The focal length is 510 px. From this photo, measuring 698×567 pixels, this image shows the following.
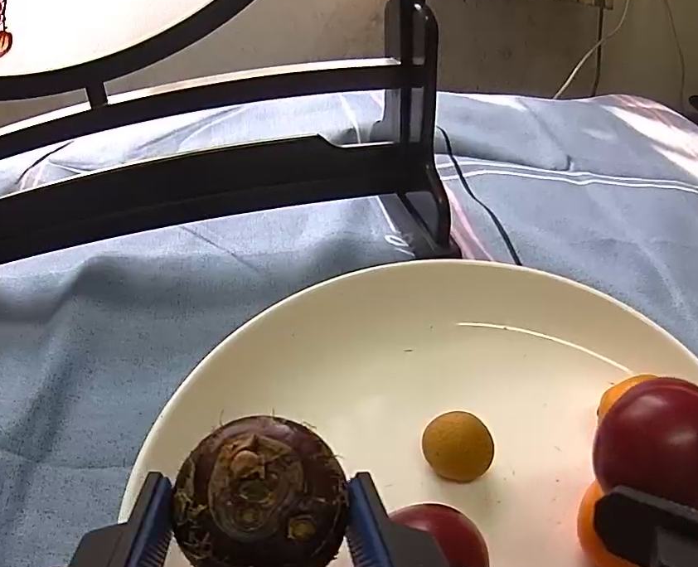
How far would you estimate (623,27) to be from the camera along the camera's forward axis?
89.5 cm

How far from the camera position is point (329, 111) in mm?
451

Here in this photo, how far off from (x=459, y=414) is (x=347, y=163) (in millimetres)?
168

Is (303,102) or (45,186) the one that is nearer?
(45,186)

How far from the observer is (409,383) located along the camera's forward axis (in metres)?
0.216

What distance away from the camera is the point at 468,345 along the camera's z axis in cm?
22.9

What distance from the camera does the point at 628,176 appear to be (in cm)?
40.8

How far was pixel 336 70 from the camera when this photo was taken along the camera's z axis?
25.7 centimetres

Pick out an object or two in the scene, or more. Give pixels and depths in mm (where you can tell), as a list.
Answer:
- dark brown water chestnut (260, 505)
- blue striped tablecloth (16, 380): 209 mm
- white plate (347, 347): 220 mm
- black cable (482, 205)
- black stand (132, 206): 271 mm

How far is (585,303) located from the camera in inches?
8.96

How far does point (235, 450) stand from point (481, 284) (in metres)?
0.164

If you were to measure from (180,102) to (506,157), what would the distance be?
274 millimetres

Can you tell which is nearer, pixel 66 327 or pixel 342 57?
pixel 66 327

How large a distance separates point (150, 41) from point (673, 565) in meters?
0.283

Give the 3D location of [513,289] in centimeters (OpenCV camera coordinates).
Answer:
(7.9, 0.1, 23.7)

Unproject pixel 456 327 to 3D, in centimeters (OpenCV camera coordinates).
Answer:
(5.0, 1.9, 23.3)

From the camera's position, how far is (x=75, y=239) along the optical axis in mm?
269

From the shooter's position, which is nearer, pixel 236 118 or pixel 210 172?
pixel 210 172
